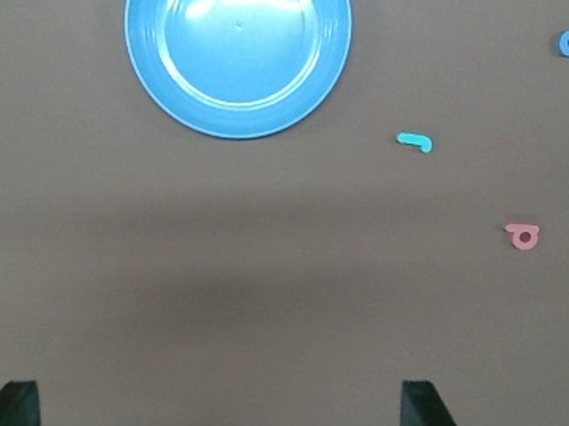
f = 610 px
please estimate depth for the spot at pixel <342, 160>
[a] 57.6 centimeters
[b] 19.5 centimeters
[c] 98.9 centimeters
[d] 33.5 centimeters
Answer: [a] 57.6 centimeters
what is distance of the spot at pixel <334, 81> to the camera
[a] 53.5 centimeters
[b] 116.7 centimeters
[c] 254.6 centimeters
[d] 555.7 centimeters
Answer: [a] 53.5 centimeters
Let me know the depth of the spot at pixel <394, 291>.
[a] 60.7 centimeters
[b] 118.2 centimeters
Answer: [a] 60.7 centimeters
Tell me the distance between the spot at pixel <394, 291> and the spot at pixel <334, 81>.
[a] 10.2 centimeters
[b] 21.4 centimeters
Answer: [b] 21.4 centimeters
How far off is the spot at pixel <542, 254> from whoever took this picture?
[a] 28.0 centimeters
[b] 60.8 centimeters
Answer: [b] 60.8 centimeters
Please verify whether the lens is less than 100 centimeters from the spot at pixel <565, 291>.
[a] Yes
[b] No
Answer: [a] Yes
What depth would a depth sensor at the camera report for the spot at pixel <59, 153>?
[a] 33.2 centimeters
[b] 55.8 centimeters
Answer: [b] 55.8 centimeters
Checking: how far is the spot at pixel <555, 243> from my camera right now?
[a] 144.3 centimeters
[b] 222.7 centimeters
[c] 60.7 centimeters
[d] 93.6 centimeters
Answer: [c] 60.7 centimeters
